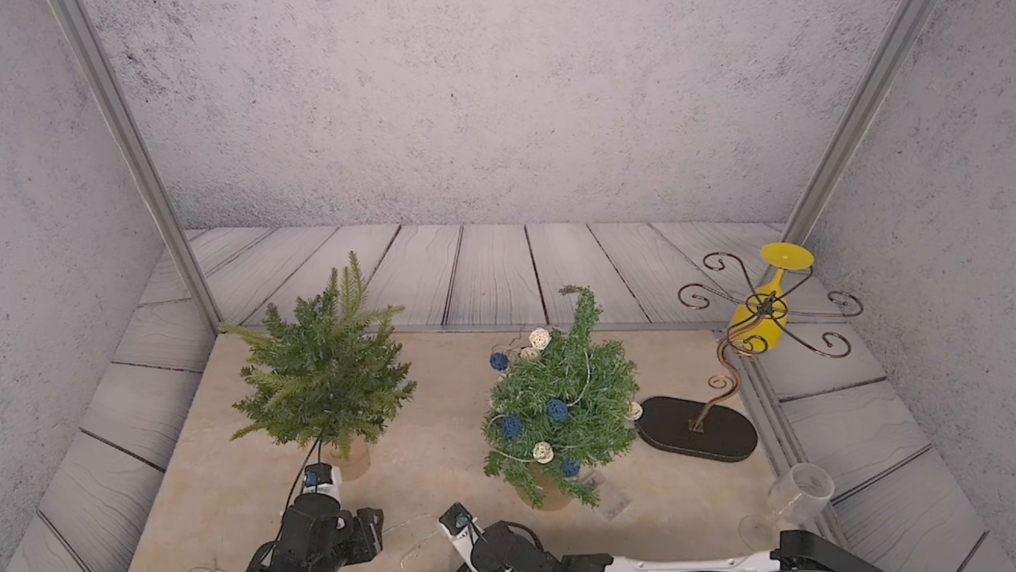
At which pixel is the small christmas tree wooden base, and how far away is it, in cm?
(543, 486), 83.5 cm
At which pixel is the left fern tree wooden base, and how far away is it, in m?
(329, 370), 0.722 m
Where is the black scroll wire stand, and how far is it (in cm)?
(766, 315), 82.2 cm
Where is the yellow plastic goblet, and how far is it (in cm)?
(759, 322), 84.0 cm
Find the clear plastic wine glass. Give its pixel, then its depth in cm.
(802, 491), 77.5 cm
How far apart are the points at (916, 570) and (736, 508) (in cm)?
24.5
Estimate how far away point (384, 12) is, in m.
0.813
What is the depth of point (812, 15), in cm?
81.6
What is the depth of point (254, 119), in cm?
92.6
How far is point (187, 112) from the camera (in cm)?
91.7
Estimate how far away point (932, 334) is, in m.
0.789
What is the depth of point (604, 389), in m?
0.751
